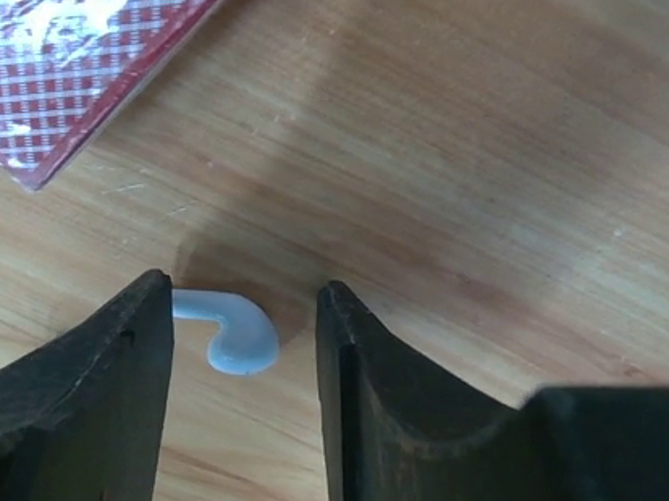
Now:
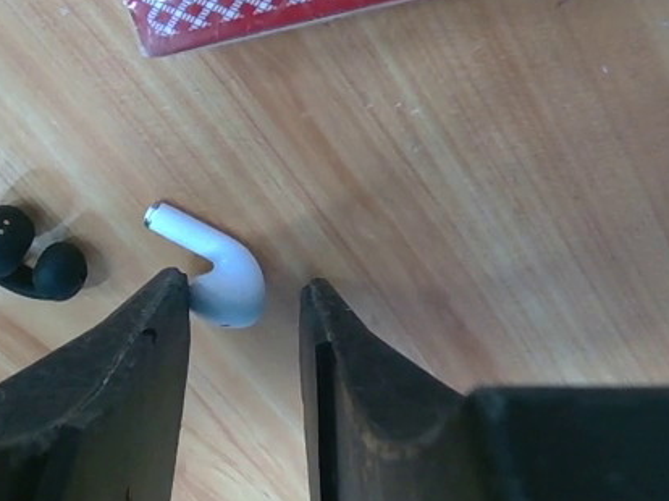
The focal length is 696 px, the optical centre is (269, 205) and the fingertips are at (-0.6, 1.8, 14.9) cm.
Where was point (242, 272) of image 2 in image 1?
[246, 318]
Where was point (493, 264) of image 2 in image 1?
[455, 211]
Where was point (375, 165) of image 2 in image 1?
[294, 176]
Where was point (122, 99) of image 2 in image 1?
[75, 221]
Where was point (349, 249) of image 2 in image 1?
[324, 257]
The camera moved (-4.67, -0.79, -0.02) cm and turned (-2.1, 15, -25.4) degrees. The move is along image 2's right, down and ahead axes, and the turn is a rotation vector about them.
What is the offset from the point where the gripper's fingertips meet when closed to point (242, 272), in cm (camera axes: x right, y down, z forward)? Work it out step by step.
Match in image 1: (246, 318)
Lens distortion: small
With the camera's turn undone = (246, 318) rotated by (2.1, -15, 25.4) degrees = (20, 235)
Parallax in x = 20 - 242 = -222 px
Pixels from centre = 20 - 269 = -249 px
Depth = (focal length * move right - pixels from centre * move ahead) / parallax = (696 * (-4.67) - (-249) * (-0.02)) / (-222) = (-3250.32 - 4.98) / (-222) = -3255.3 / (-222) = 14.7 cm
Right of the camera = (x - centre x) * depth / focal length = (242 - 269) * 14.7 / 696 = -0.6 cm
Down from the camera = (y - centre y) * depth / focal length = (272 - 205) * 14.7 / 696 = 1.4 cm
Offset = (right, down, depth) - fingertips = (-0.6, 1.4, 14.7) - (-0.6, 1.8, 14.9) = (0.0, -0.4, -0.2) cm
Between the fingers? yes
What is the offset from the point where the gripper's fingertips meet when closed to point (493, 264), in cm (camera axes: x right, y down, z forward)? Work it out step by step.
Match in image 1: (455, 211)
Lens distortion: small
With the camera's turn undone = (455, 211) rotated by (2.1, -15, 25.4) degrees = (260, 224)
Parallax in x = 260 - 493 = -233 px
Pixels from centre = 260 - 269 = -9 px
Depth = (focal length * move right - pixels from centre * move ahead) / parallax = (696 * (-4.67) - (-9) * (-0.02)) / (-233) = (-3250.32 - 0.18) / (-233) = -3250.5 / (-233) = 14.0 cm
Right of the camera = (x - centre x) * depth / focal length = (493 - 269) * 14.0 / 696 = 4.5 cm
Down from the camera = (y - centre y) * depth / focal length = (264 - 205) * 14.0 / 696 = 1.2 cm
Offset = (right, down, depth) - fingertips = (4.5, 1.2, 14.0) - (-0.6, 1.8, 14.9) = (5.1, -0.6, -0.9) cm
Between the fingers? no
